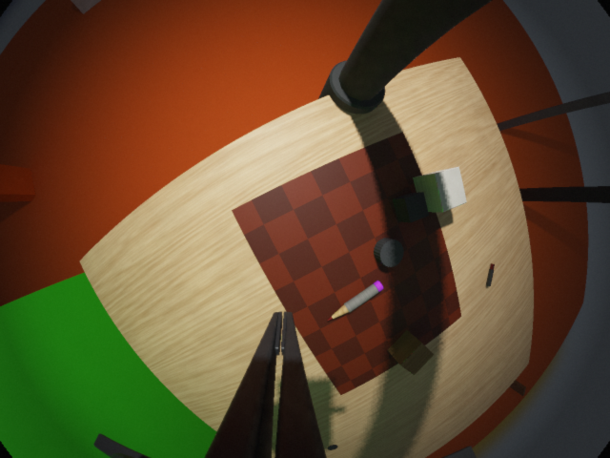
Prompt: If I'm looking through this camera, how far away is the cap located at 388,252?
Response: 31.1 centimeters

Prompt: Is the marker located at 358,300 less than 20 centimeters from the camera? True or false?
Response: false

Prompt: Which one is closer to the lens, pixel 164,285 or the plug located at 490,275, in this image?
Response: pixel 164,285

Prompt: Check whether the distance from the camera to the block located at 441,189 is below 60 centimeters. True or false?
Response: true

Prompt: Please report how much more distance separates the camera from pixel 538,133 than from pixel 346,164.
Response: 105.3 centimeters

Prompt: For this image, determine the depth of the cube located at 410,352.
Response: 30.9 centimeters

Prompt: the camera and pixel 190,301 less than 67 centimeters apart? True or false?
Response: true

